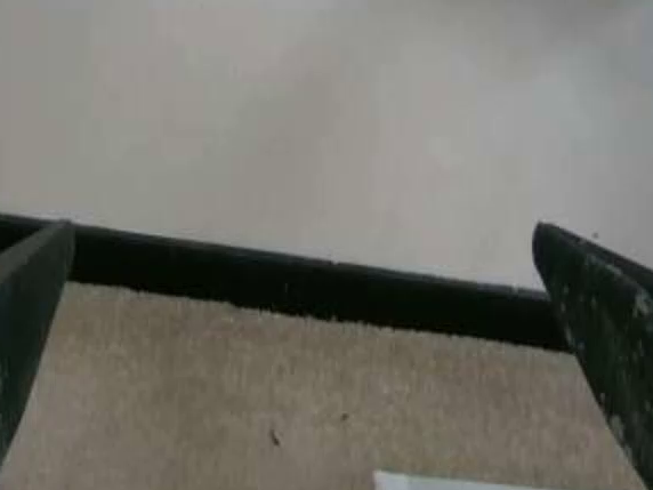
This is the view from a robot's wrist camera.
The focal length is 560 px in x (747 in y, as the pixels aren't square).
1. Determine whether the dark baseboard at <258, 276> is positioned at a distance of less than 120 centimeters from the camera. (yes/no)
Yes
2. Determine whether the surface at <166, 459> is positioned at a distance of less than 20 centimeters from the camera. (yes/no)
No
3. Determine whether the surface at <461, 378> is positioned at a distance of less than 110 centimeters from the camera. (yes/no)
Yes
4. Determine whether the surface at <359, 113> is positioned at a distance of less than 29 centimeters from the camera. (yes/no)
No
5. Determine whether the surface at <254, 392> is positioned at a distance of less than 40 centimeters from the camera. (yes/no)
No
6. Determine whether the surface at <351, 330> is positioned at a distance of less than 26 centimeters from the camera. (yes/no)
No
